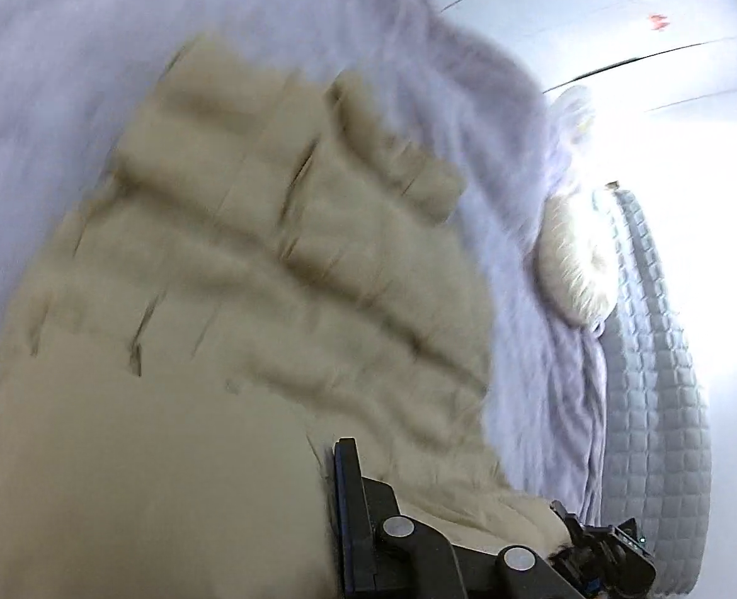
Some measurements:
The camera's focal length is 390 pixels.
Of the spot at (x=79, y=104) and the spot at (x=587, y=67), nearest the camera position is the spot at (x=79, y=104).
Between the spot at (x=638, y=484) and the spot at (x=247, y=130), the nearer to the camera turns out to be the spot at (x=247, y=130).
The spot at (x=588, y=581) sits 27 cm from the camera.
